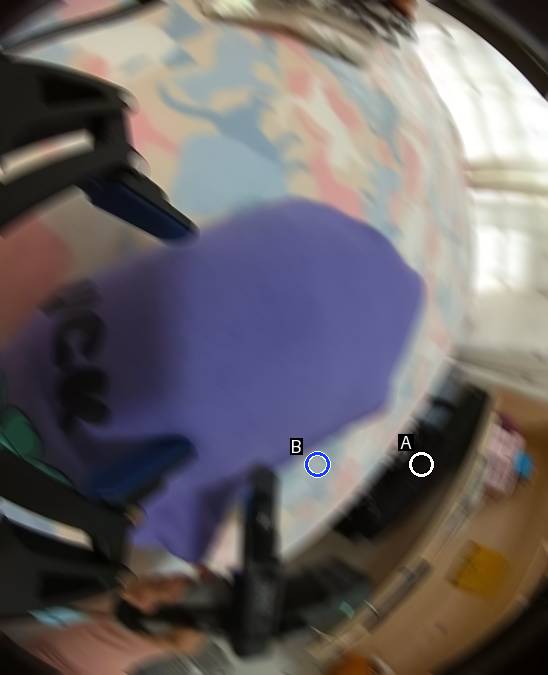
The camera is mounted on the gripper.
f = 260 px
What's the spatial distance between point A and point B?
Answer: 648 mm
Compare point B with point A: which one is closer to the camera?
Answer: Point B
